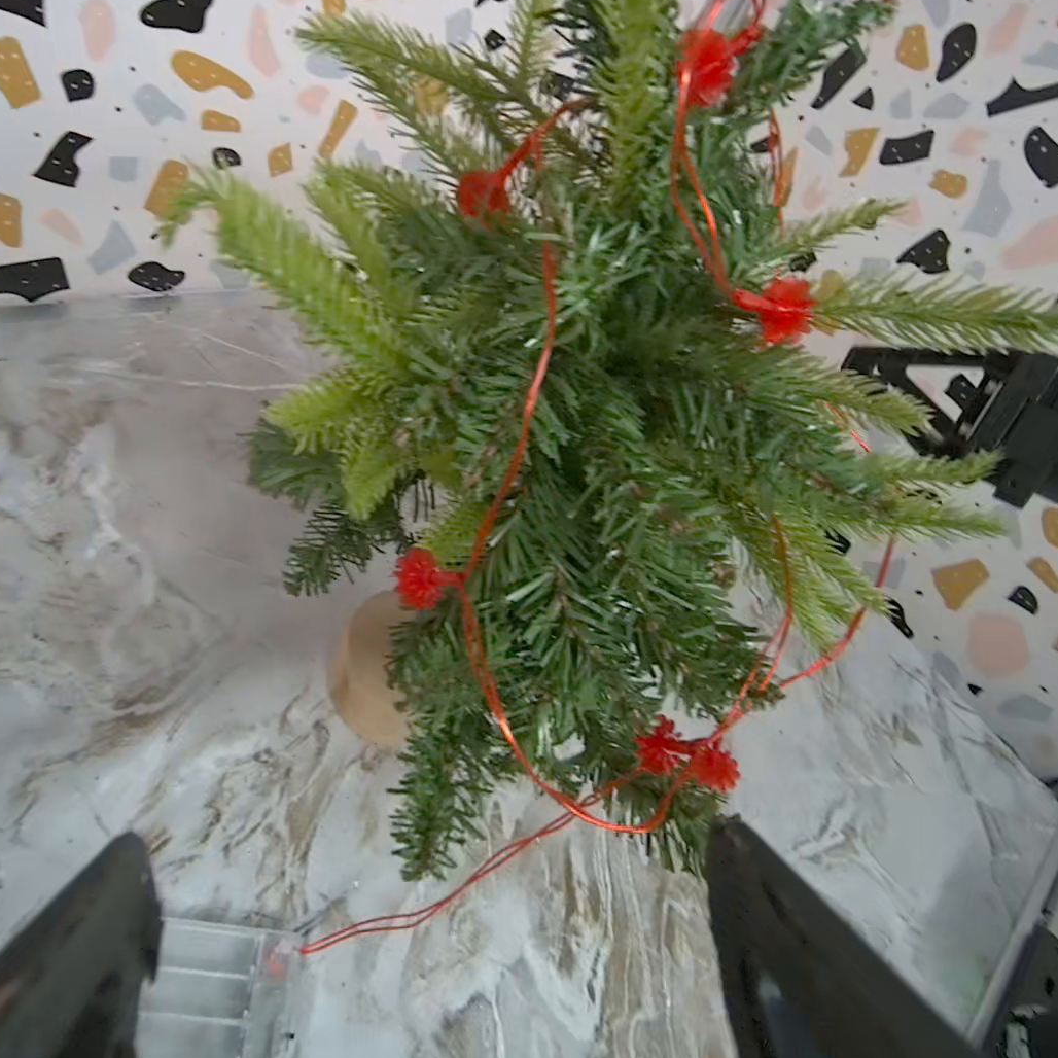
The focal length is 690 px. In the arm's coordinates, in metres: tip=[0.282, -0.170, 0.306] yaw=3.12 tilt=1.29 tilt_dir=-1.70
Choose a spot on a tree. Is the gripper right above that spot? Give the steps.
Tree: at (437, 284)
Where the gripper would land: below the image
Gap right in the image: about 0.005 m
Gap up in the image: about 0.166 m
Image right, in the arm's axes = (cos(yaw), sin(yaw)) = (cos(3.12), sin(3.12)) = (-1.000, 0.022)
Image up, in the arm's axes = (-sin(yaw), cos(yaw)) = (-0.022, -1.000)
Move = gap right * image right + gap up * image up = 0.005 * (-1.000, 0.022) + 0.166 * (-0.022, -1.000) = (-0.009, -0.166) m
New position = tip + move = (0.282, -0.170) + (-0.009, -0.166) = (0.273, -0.336) m
Distance to move = sqrt((-0.009)^2 + (-0.166)^2) = 0.166 m
Lined up (within 0.02 m)? 0.166 >= 0.02, so no
